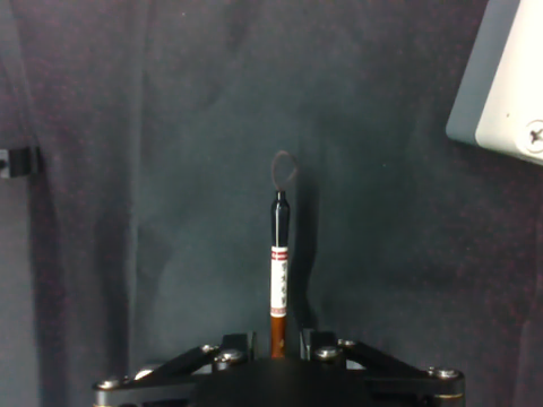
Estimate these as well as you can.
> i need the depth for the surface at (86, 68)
Around 258mm.
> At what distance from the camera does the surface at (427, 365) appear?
Approximately 283mm.
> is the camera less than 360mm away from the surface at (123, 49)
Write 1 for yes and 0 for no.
1
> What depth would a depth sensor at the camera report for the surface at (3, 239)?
It's roughly 274mm from the lens.
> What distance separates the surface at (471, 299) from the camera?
Approximately 275mm.
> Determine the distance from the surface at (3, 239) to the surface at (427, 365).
About 237mm apart.
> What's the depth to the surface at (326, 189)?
The depth is 266mm.
